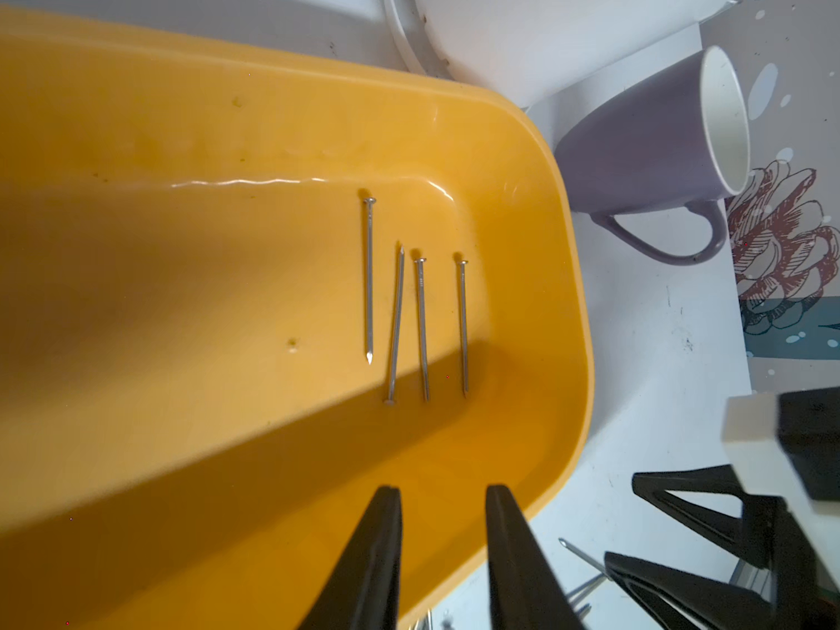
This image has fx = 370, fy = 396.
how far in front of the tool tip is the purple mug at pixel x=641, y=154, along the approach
Still 17.2 centimetres.
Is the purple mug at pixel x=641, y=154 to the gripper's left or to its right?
Right!
